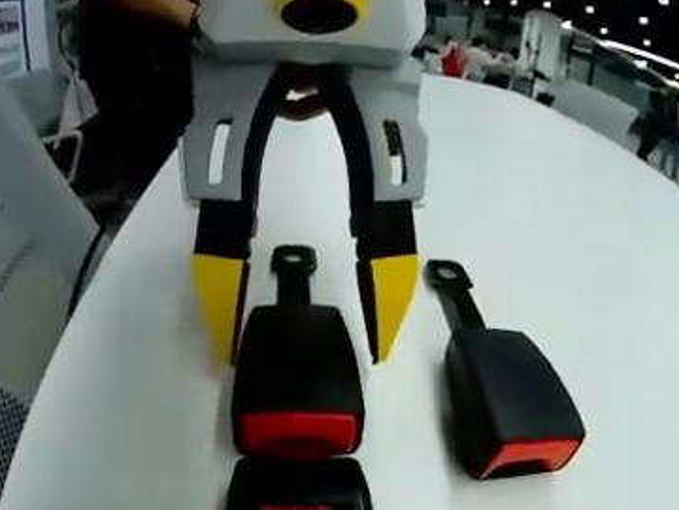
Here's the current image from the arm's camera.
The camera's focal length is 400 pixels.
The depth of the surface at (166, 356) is 7.4 in.
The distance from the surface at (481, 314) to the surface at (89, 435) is 9.1 in.
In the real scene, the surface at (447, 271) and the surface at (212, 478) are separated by 7.6 in, point to point.
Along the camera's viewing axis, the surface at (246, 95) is 5.9 in out.
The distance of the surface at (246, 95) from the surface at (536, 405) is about 6.8 in.
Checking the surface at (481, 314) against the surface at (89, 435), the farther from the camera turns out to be the surface at (481, 314).
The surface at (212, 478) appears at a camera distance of 5.3 in.
